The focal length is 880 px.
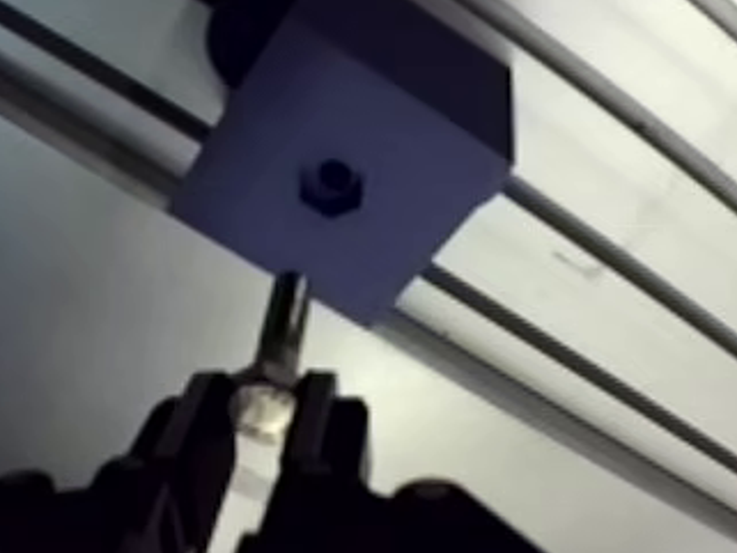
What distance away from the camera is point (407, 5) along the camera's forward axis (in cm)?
27.7

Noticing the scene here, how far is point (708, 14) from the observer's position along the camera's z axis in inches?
10.80

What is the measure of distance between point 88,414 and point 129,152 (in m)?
0.14

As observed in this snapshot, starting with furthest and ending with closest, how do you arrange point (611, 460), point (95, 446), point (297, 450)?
point (95, 446), point (611, 460), point (297, 450)

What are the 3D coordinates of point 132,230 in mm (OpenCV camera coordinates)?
(-93, -19, 340)

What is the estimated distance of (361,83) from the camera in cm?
23.0

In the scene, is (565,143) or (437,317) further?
(437,317)

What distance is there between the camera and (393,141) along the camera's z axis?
238 millimetres

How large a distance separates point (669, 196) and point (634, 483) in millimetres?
146

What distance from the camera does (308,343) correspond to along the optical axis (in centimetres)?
36.2

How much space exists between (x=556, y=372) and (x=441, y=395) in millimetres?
50

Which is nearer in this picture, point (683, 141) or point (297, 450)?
point (297, 450)

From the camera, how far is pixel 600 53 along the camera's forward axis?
0.936 feet

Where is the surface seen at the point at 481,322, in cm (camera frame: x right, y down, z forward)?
(4.6, 1.9, 35.9)

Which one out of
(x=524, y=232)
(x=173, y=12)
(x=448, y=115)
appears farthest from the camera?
(x=524, y=232)

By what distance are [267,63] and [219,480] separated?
11.7 centimetres

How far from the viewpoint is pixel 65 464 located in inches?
16.80

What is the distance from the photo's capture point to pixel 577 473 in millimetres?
384

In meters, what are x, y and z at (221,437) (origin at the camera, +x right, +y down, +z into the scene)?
(-0.028, 0.030, 0.162)

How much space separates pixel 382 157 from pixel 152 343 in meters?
0.17

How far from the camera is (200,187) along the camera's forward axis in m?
0.25

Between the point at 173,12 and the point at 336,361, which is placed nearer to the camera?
the point at 173,12

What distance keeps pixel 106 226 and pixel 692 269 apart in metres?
0.23
